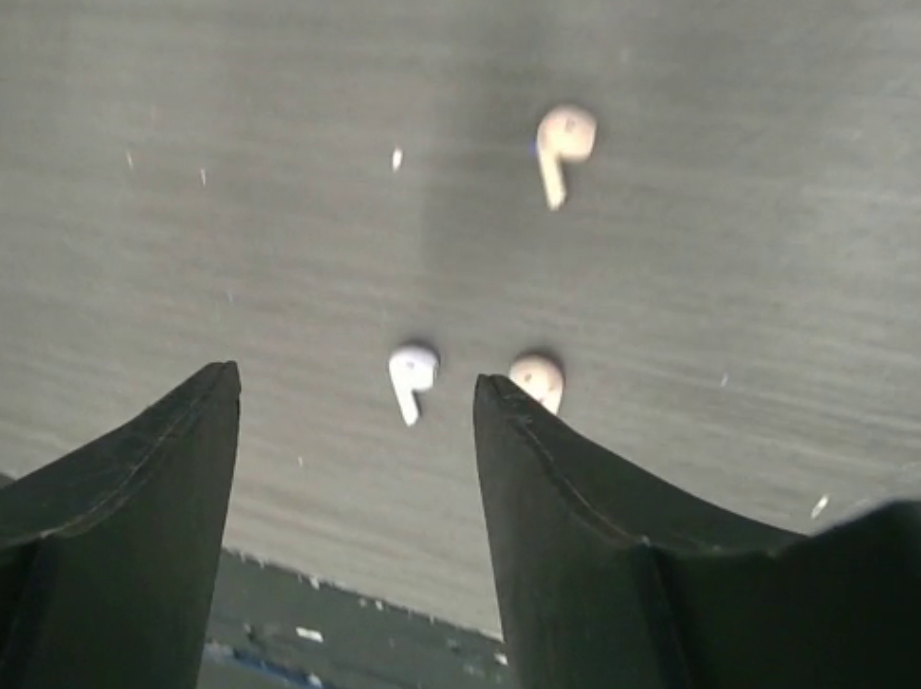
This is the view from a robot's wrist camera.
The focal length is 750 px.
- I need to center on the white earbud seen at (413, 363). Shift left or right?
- right
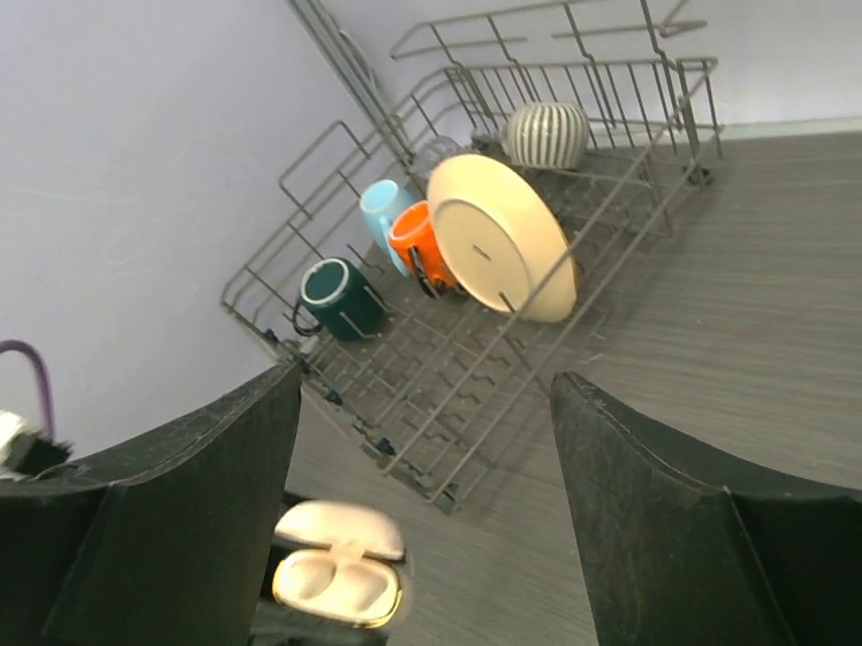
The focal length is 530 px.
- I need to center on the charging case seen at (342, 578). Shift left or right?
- left
